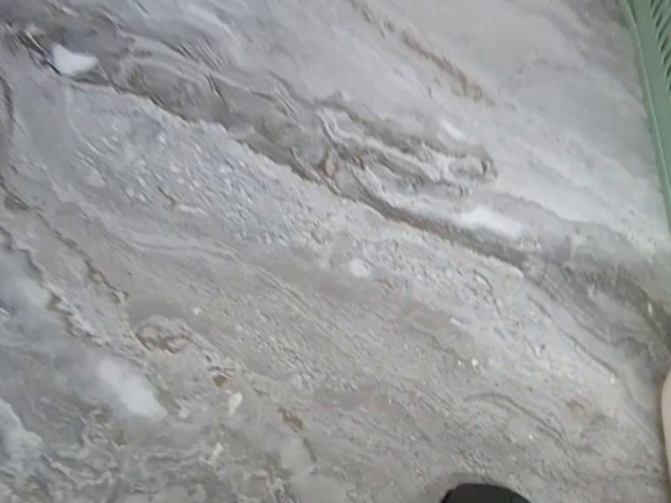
The distance between the lens and pixel (x=324, y=50) is 15 inches.
As for pixel (x=215, y=418) and pixel (x=53, y=250), the farther away is pixel (x=53, y=250).
When pixel (x=83, y=479) and pixel (x=140, y=1) are compared by camera distance, the farther is pixel (x=140, y=1).
